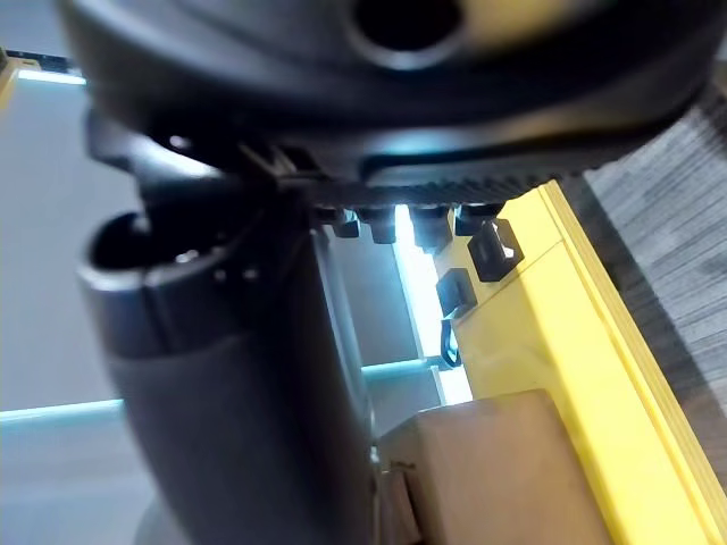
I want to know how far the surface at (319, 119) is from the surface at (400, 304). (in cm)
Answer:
The distance is about 117.6 cm.
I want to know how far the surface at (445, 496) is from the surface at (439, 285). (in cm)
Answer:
The distance is about 56.2 cm.
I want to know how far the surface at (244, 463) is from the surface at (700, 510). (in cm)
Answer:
The distance is about 67.2 cm.
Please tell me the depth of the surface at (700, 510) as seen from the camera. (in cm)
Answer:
It's about 45.1 cm away.
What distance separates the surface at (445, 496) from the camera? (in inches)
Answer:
I'd say 20.2 in.
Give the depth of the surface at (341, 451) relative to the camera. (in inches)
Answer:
The camera is 2.8 in from the surface at (341, 451).
